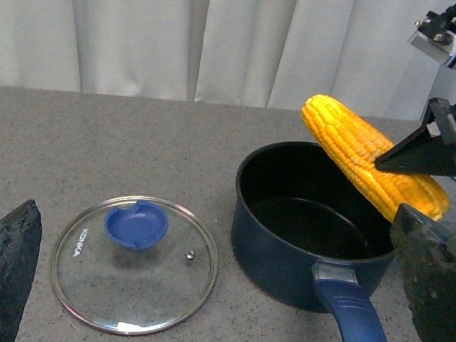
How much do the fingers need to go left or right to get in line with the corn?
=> Just about 14.5 cm to the right.
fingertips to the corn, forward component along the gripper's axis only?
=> I'd say 23.1 cm.
